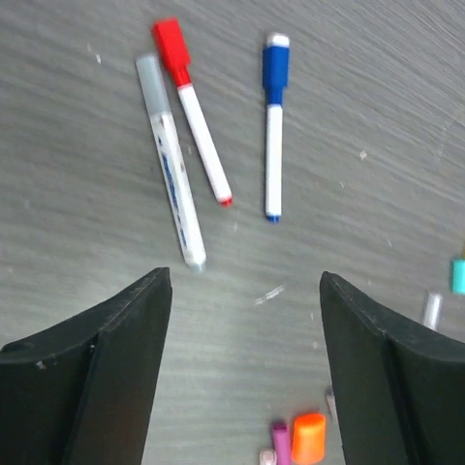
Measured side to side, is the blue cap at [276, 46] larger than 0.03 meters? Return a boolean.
false
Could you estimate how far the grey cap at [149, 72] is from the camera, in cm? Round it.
I'd say 20 centimeters.
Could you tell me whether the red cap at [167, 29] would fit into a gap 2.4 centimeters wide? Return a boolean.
true
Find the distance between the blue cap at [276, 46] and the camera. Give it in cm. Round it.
Looks like 22 centimeters.
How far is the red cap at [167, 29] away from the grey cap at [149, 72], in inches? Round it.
My estimate is 1 inch.
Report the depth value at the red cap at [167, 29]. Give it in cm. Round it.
Roughly 19 centimeters from the viewpoint.
